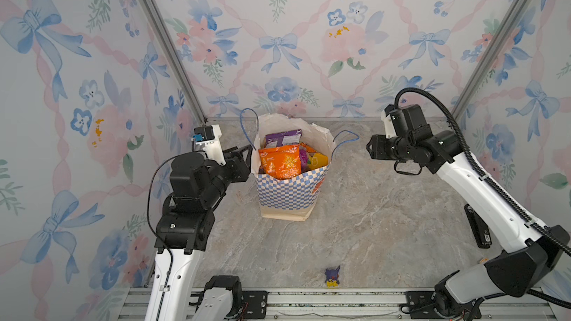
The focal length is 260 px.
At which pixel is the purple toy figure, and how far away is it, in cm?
(332, 275), 75.9 cm
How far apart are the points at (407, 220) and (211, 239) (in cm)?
67.5
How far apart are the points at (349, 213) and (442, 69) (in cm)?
69.1
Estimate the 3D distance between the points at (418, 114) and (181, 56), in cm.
90.7
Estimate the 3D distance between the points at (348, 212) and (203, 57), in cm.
81.3
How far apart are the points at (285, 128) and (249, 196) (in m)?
0.290
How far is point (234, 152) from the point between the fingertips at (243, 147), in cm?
8.5
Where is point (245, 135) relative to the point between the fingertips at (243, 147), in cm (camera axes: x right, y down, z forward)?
-1.7, -3.4, 8.2
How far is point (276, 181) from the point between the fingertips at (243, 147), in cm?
13.1
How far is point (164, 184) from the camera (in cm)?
96.0
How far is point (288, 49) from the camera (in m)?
1.006
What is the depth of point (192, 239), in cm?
44.2
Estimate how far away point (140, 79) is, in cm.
83.6
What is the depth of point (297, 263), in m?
0.830
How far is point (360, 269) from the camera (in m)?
0.821
